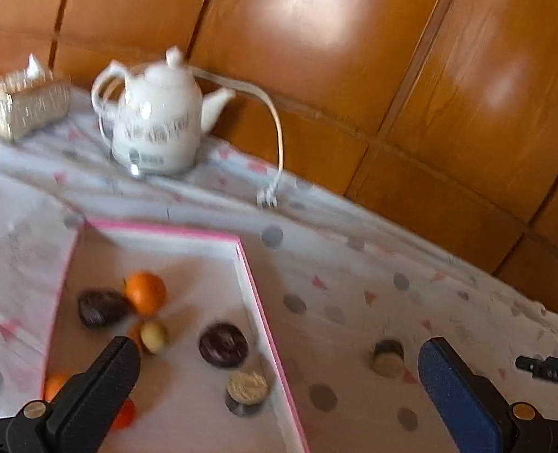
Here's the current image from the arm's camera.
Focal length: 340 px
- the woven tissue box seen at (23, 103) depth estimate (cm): 42.0
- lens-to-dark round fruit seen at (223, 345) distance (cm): 26.8
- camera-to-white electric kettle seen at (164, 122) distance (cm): 45.5
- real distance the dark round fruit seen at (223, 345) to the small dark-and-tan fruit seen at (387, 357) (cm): 18.1
